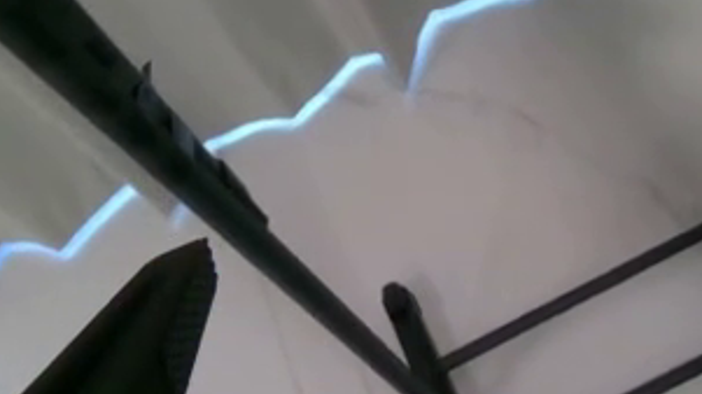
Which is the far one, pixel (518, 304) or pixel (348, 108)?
Pixel (348, 108)

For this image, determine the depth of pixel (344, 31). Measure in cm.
116.8 cm

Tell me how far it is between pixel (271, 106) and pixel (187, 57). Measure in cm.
15.0 cm

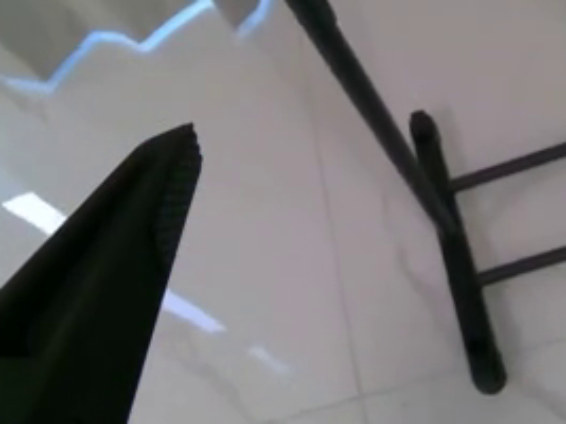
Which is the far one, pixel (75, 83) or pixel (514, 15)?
Pixel (75, 83)

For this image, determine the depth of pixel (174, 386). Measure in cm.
100.2 cm

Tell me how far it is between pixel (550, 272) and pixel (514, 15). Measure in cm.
43.0 cm

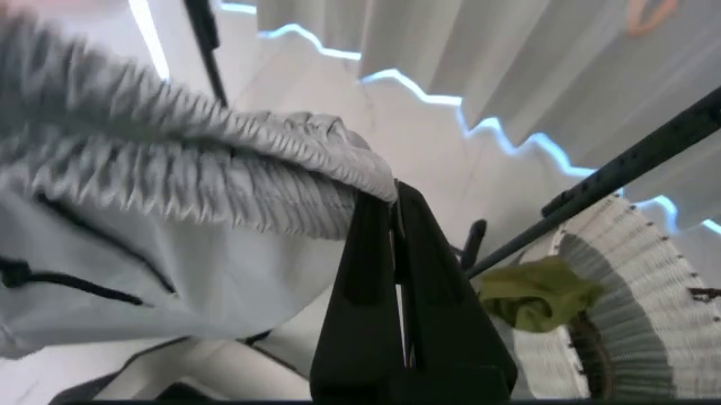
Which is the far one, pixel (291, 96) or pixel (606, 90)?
Pixel (291, 96)

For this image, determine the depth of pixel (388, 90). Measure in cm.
130.1 cm

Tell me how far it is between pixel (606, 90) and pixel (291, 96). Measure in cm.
94.7 cm

